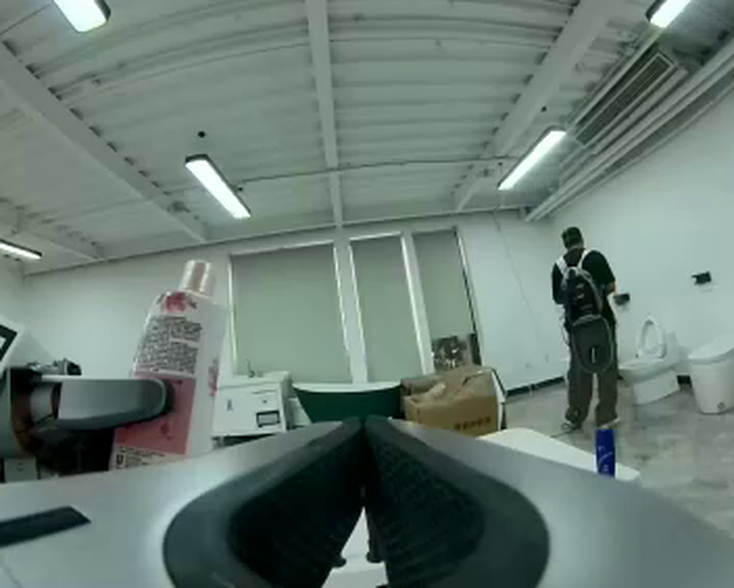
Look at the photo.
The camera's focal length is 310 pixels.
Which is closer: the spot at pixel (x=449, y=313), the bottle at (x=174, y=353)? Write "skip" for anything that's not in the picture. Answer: Looking at the spot at pixel (x=449, y=313) and the bottle at (x=174, y=353), the camera sits closer to the bottle at (x=174, y=353).
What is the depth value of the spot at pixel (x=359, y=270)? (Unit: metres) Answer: From the viewpoint of this photo, the spot at pixel (x=359, y=270) is 4.47 m away.
